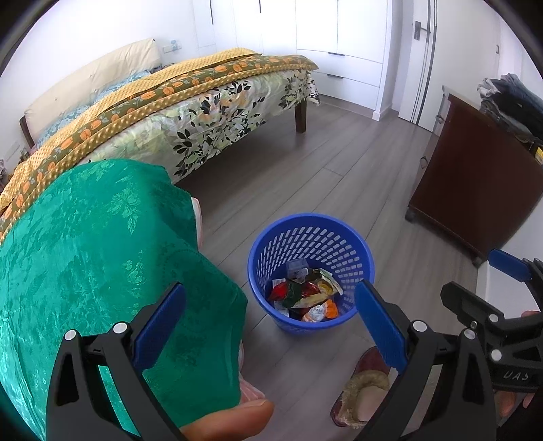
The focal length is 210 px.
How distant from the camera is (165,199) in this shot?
0.259 metres

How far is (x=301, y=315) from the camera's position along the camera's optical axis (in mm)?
515

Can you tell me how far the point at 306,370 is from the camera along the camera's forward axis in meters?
0.469

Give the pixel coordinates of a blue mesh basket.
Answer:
[311, 267]

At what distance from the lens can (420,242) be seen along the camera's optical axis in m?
0.685

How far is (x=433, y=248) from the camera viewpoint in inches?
25.97

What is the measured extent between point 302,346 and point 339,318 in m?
0.260

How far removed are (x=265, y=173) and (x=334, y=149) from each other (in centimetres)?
44.5

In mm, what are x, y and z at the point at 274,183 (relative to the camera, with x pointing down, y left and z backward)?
(-199, -17, -920)

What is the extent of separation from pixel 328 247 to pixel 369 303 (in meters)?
0.439

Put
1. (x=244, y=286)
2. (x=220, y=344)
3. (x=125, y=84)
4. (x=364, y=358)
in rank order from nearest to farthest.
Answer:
1. (x=220, y=344)
2. (x=364, y=358)
3. (x=244, y=286)
4. (x=125, y=84)

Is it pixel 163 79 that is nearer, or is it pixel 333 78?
pixel 163 79

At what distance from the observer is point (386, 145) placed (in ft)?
3.728

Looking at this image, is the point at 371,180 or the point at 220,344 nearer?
the point at 220,344

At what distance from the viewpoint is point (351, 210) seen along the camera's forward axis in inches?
31.64

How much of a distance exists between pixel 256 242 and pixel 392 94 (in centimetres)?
197.0

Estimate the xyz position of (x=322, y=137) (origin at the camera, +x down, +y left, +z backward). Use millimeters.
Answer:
(-558, -323, -1178)

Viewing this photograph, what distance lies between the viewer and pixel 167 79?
756mm
